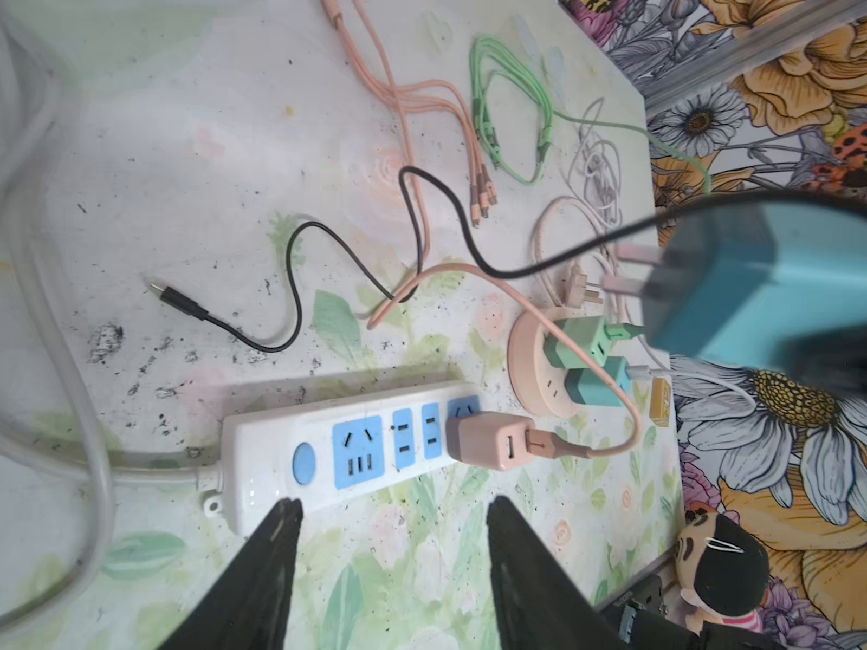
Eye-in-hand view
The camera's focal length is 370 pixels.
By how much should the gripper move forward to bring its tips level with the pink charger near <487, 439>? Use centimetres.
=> Still 10.7cm.
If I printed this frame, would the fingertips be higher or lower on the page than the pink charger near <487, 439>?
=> In the frame, the fingertips appear lower than the pink charger near <487, 439>.
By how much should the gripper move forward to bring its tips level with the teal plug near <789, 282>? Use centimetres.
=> Still 1.6cm.
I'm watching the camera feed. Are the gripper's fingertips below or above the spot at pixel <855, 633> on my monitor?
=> The gripper's fingertips appear above the spot at pixel <855, 633> in the 2D image.
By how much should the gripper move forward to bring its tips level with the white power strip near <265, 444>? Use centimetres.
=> Still 7.5cm.
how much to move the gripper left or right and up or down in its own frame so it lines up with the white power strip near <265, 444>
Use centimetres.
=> Move the gripper 6.3cm left and 4.9cm down.
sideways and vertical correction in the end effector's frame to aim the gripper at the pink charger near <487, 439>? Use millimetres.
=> Move 59mm right and 79mm down.
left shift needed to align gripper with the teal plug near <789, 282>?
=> no
